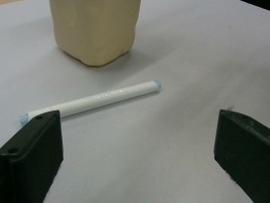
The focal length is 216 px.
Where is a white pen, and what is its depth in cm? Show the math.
Location: (92, 101)
Edges: (20, 121), (160, 85)
Size in pixels = √((160 - 20)² + (121 - 85)²) = 145 px
True size ≈ 14.6 cm
Distance from the camera = focal length × true size / size in pixels = 216 × 14.6 / 145 = 21.7 cm
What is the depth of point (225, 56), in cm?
31.6
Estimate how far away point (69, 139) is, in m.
0.19
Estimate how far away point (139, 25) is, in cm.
35.8
